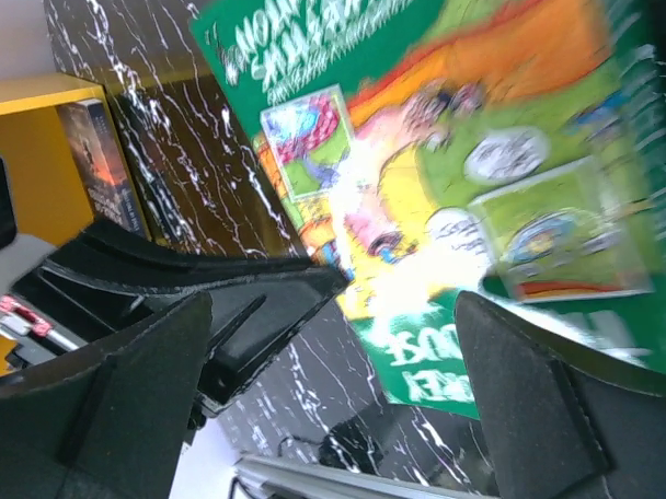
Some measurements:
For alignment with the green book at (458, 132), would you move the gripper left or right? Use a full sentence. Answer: Measured against the claw, the green book at (458, 132) lies right.
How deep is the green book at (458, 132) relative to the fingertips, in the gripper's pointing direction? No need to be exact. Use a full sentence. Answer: Along the tool axis, the green book at (458, 132) sits beyond the tool tip by 3 cm.
